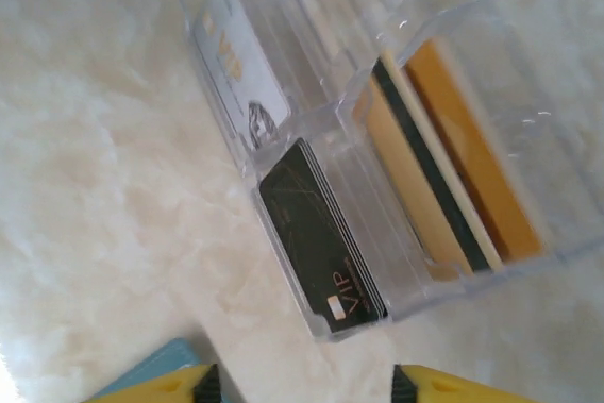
Q1. Let me know the length of the orange-gold cards. Answer in inches.
A1. Approx. 3.3 inches.

Q2. Camera-to-orange-gold cards range (inches)?
A2. Approx. 5.5 inches.

